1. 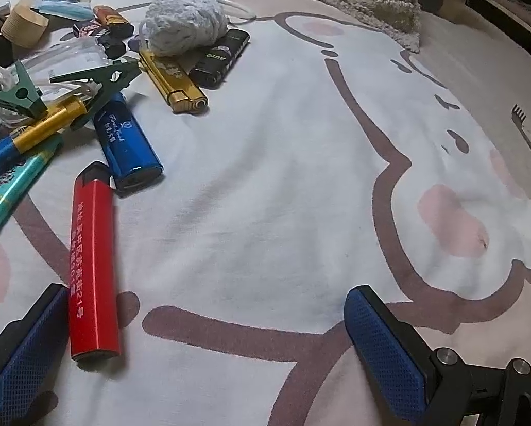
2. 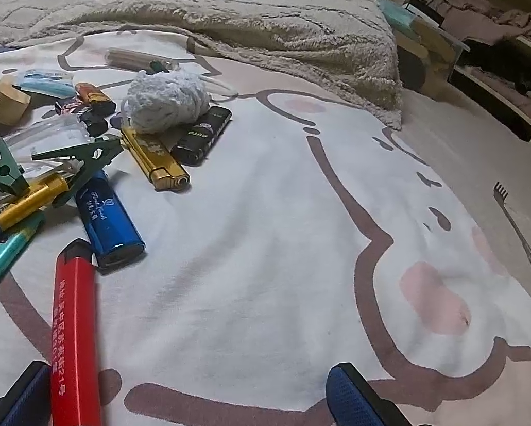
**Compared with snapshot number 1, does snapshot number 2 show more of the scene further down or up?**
up

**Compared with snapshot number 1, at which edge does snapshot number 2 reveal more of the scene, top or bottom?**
top

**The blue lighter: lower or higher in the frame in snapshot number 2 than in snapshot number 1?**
lower

